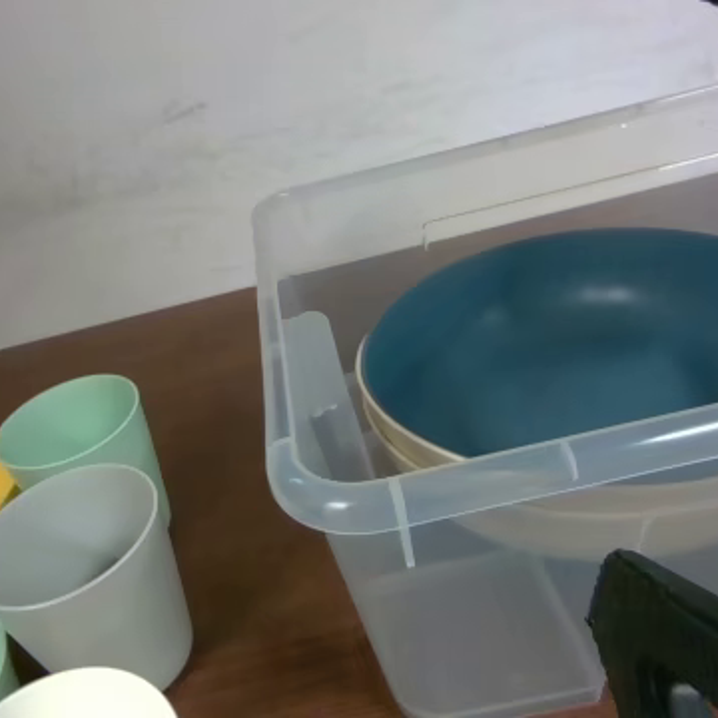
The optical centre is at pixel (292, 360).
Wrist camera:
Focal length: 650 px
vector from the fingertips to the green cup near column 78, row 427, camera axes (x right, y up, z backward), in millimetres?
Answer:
(-118, -4, -267)
